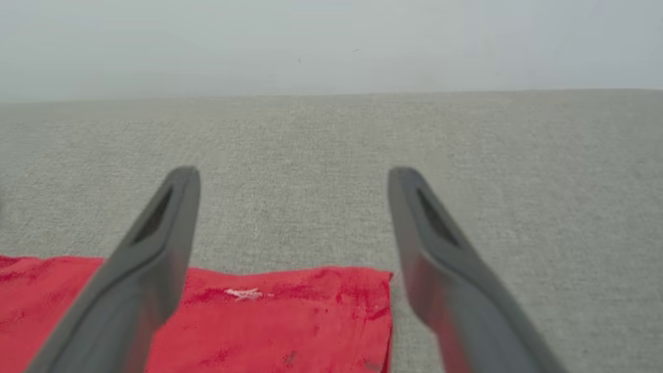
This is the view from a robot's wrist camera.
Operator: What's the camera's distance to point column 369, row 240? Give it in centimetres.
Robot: Roughly 29.0 cm from the viewpoint.
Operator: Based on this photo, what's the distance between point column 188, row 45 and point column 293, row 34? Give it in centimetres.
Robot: It comes to 13.9 cm.
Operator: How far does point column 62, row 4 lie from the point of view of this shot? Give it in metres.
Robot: Roughly 0.569 m from the viewpoint.
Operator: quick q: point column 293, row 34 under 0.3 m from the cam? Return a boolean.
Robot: false
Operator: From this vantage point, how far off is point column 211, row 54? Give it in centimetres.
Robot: It's 60.3 cm away.
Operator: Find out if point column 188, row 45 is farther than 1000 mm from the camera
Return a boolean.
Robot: false
